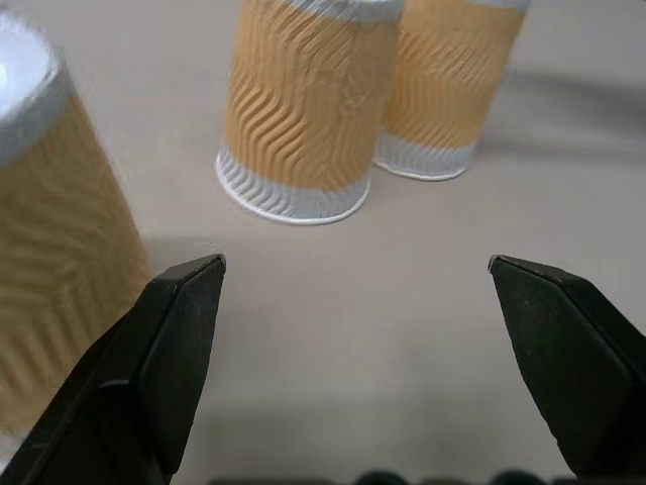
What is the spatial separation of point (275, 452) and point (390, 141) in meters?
0.157

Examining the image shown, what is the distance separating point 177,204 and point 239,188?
2.7cm

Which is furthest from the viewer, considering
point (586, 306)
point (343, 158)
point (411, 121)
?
point (411, 121)

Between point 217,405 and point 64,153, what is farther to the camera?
point 217,405

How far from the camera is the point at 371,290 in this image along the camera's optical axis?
16.0 cm

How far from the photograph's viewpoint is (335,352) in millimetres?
139

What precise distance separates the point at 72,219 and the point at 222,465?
7.5 cm

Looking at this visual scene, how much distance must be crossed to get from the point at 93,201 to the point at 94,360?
34 millimetres

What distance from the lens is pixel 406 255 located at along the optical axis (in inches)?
6.96

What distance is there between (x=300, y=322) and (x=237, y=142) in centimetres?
7.8

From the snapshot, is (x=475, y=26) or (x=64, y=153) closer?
(x=64, y=153)

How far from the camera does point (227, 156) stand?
17.6 centimetres

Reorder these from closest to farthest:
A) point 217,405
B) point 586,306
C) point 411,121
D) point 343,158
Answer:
1. point 586,306
2. point 217,405
3. point 343,158
4. point 411,121

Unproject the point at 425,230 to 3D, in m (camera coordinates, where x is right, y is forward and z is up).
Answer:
(0.049, 0.189, 0.006)

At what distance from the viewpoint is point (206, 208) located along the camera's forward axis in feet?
0.565

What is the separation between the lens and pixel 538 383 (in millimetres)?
81

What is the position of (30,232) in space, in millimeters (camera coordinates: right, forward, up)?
(-51, 69, 2)

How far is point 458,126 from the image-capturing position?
0.200 m

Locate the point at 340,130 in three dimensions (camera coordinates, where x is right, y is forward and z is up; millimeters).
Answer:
(7, 152, 43)

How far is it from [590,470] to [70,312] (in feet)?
0.335

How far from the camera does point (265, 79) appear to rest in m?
0.142

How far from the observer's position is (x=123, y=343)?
0.208 feet

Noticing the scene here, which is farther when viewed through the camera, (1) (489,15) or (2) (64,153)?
(1) (489,15)
